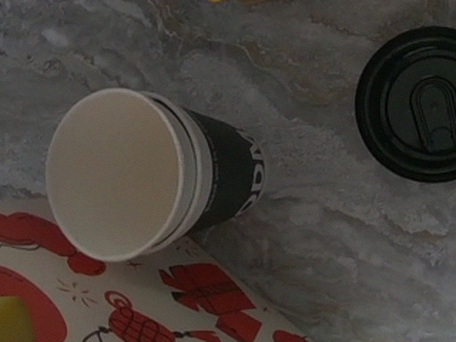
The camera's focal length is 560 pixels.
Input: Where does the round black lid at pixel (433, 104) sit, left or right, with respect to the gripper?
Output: right
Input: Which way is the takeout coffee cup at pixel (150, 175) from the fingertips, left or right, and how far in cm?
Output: 7.8 centimetres to the left
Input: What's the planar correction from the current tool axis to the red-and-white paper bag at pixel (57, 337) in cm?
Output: 10.3 centimetres to the left, 11.3 centimetres down
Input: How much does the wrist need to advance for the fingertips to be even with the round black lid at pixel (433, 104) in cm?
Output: 23.6 centimetres
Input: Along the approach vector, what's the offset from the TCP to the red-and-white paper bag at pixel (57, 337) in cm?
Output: 10.0 centimetres
